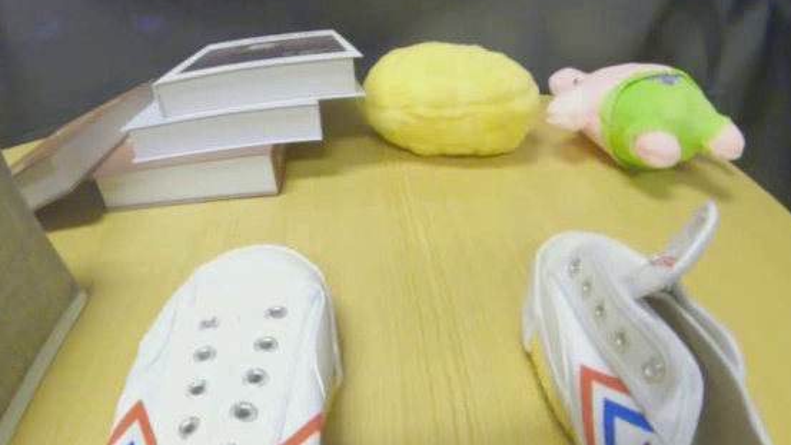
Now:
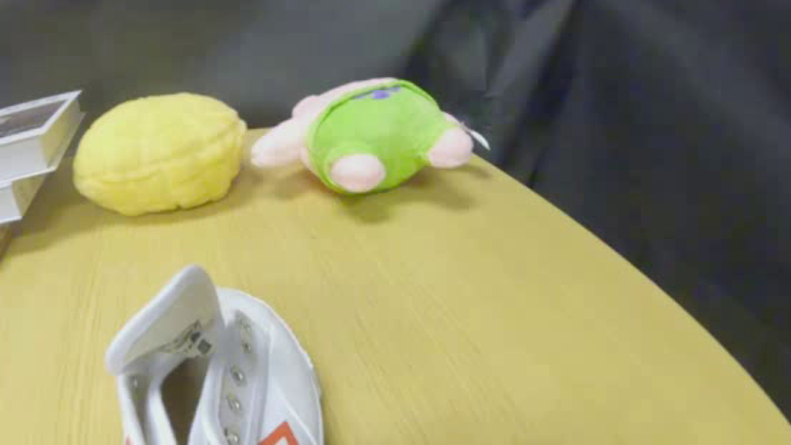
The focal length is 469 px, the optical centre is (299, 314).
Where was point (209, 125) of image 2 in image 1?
[516, 78]
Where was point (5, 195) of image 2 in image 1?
[302, 113]
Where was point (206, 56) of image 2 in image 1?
[447, 18]
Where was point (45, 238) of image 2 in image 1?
[328, 165]
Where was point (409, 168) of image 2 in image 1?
[689, 153]
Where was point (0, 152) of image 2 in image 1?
[300, 68]
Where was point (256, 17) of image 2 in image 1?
out of view
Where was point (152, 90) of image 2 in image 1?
[390, 44]
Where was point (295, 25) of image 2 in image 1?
out of view
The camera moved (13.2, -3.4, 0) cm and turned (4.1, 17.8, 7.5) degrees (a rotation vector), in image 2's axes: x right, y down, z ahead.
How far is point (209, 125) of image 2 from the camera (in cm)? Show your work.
In image 1: (516, 78)
Lens distortion: too large to triangulate
Estimated depth ≈ 40.1 cm
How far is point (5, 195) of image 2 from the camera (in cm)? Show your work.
In image 1: (302, 113)
Lens distortion: too large to triangulate
Estimated depth ≈ 34.7 cm
